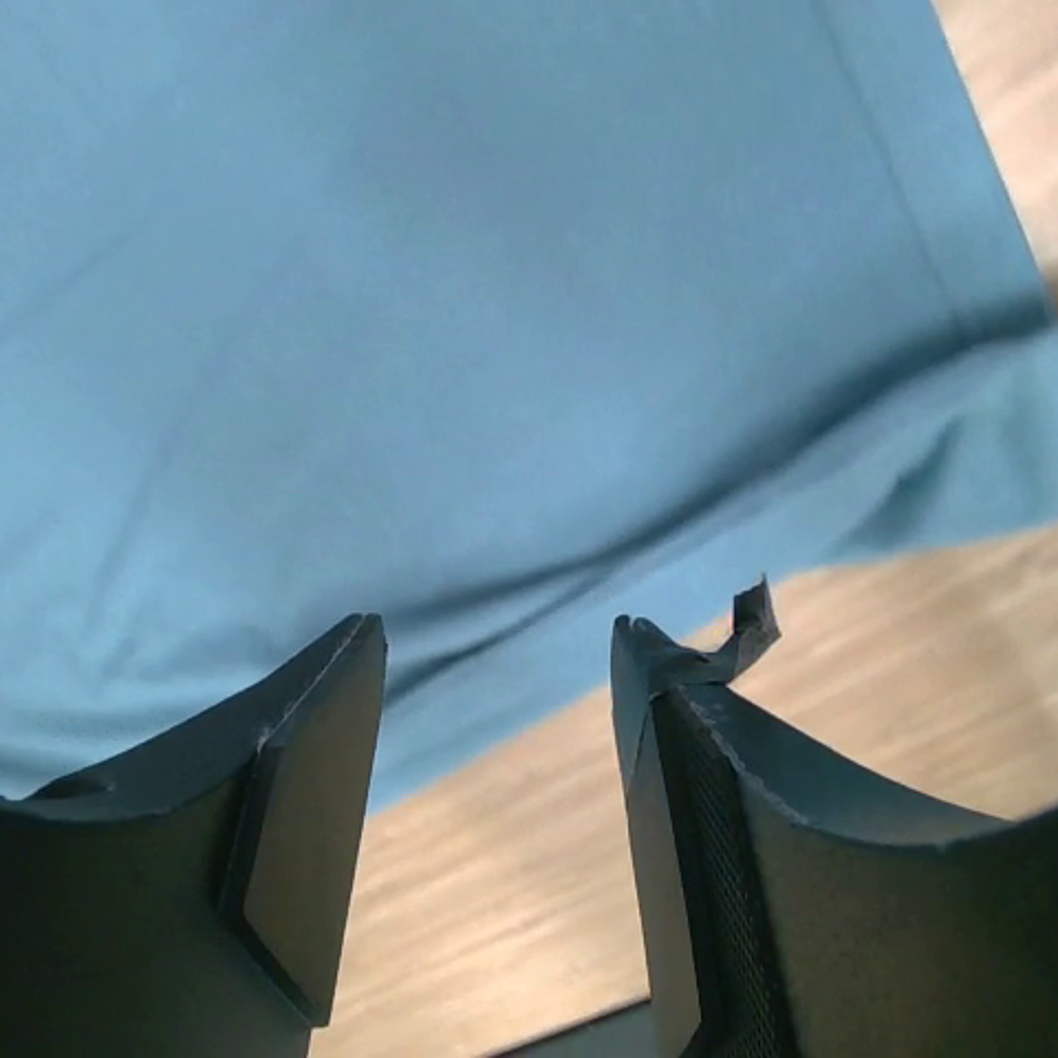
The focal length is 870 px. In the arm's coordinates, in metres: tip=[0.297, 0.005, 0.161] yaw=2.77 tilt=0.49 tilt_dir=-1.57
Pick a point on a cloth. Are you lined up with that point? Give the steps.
Cloth: at (512, 325)
Spot straight below the gripper: (589, 400)
Gap right in the picture ≈ -0.025 m
Gap up in the picture ≈ 0.023 m
Picture right, in the arm's axes = (cos(yaw), sin(yaw)) = (cos(2.77), sin(2.77)) = (-0.932, 0.363)
Picture up, in the arm's axes = (-sin(yaw), cos(yaw)) = (-0.363, -0.932)
Move = gap right · picture right + gap up · picture up = -0.025 · (-0.932, 0.363) + 0.023 · (-0.363, -0.932) = (0.015, -0.031) m
Target = tip + move = (0.297, 0.005) + (0.015, -0.031) = (0.312, -0.026) m
Distance to move = √(0.015² + (-0.031)²) = 0.034 m
Lined up (within 0.02 m)? 0.034 ≥ 0.02, so no
